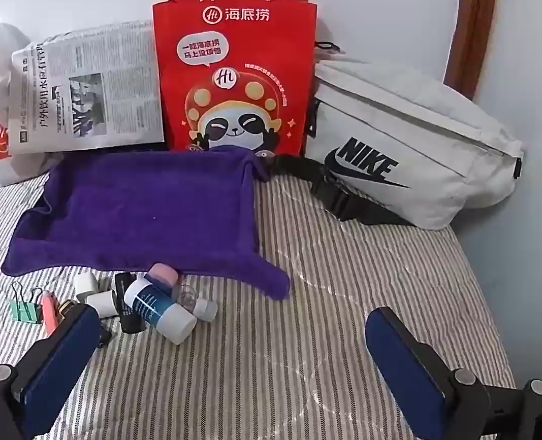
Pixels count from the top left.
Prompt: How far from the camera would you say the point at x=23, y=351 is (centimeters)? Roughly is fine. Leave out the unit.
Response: 25

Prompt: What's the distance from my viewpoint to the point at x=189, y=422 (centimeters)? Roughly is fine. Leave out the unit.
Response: 24

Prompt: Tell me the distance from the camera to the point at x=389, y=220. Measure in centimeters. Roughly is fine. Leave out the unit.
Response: 45

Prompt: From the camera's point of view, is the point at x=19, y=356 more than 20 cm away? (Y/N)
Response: Y

